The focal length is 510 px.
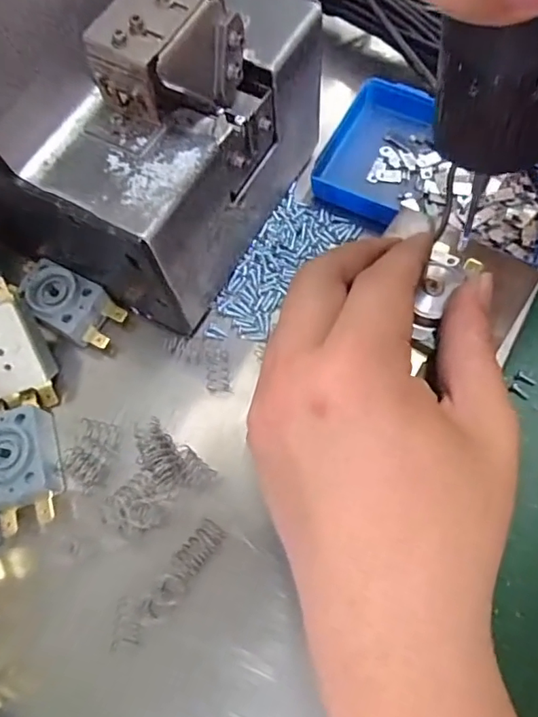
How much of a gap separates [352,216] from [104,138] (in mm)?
123

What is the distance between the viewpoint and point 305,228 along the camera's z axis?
9.76 inches

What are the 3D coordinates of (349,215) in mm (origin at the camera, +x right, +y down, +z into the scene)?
(40, -70, 250)

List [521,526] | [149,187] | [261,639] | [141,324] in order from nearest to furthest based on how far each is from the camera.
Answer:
[149,187]
[261,639]
[521,526]
[141,324]

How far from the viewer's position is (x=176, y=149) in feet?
0.571

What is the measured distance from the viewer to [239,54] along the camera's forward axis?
7.04 inches

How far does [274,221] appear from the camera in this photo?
25.2cm

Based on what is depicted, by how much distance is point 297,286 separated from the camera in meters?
0.175

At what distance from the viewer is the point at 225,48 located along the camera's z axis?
176 millimetres

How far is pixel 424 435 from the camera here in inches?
5.59

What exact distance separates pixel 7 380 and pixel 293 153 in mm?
166

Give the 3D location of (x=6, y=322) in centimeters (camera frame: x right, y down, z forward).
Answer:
(-11.0, -1.5, 21.3)

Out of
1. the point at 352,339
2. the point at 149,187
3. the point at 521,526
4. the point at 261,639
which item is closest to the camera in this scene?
the point at 352,339

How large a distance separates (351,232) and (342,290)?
0.277 ft

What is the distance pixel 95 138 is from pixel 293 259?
3.98 inches

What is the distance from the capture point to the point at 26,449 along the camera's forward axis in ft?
0.673

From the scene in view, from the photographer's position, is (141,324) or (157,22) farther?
(141,324)

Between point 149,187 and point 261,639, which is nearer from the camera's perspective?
point 149,187

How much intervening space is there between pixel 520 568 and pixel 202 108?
0.727 ft

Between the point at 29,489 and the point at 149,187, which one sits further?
the point at 29,489

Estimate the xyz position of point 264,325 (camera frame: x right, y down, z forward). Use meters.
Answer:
(-0.002, -0.015, 0.234)

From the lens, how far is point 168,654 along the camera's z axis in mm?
190
